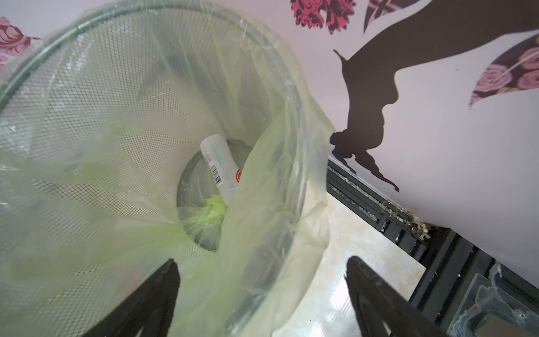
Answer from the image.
**In the gripper frame, how far must I translate up or down so I'm aligned with the bin at pixel (87, 73)? Report lengths in millimeters.**
75 up

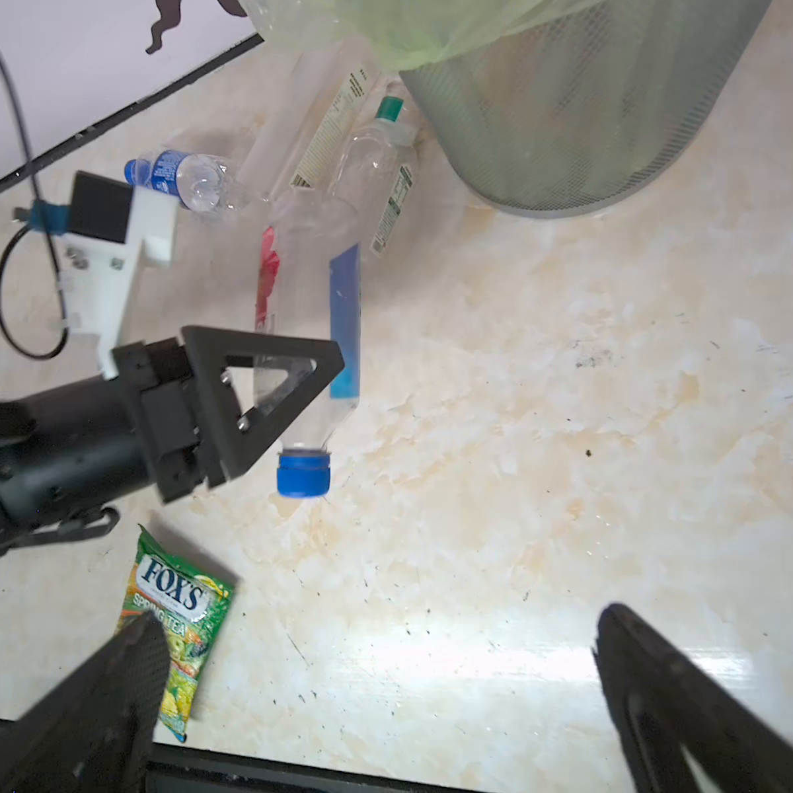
**In the gripper frame, how far must I translate up or down so I'm aligned with the bin at pixel (575, 103)? Report lengths in millimeters.**
102 up

